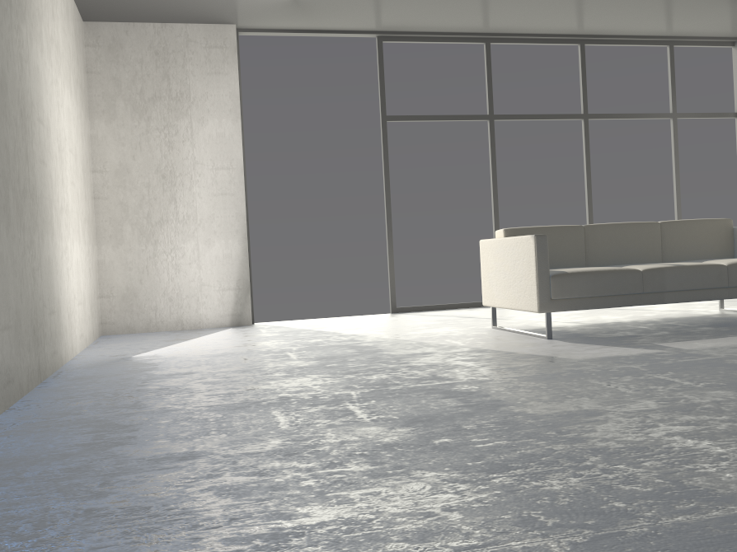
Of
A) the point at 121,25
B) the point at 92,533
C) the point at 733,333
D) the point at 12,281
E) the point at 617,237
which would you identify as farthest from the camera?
the point at 121,25

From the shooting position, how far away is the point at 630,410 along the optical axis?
226cm

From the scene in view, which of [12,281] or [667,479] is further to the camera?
[12,281]

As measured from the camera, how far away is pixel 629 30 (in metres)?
6.83

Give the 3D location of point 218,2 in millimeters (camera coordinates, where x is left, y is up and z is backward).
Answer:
(1134, 2070, -5494)

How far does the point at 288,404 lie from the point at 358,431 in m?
0.53

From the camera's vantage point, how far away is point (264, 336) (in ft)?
16.7

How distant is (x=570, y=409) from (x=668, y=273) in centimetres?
229

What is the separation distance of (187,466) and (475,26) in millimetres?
5499

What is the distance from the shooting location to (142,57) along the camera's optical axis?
5835 mm

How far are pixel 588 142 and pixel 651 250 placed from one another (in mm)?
2328

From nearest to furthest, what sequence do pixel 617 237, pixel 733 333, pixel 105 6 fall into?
pixel 733 333
pixel 617 237
pixel 105 6

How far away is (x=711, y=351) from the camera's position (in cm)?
338

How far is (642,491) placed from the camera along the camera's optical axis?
4.99 ft

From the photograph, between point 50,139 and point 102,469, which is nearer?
point 102,469

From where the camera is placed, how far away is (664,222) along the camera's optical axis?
4.96m

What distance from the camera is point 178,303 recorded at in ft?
19.4

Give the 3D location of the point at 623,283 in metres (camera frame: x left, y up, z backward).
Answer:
(-1.45, -0.04, -4.20)

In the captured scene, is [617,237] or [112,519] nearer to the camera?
[112,519]

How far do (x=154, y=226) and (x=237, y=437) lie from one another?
13.3 feet

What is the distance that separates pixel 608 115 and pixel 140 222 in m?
4.44

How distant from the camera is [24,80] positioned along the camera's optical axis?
11.2ft

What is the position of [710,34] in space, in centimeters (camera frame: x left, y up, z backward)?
(-331, 234, -712)
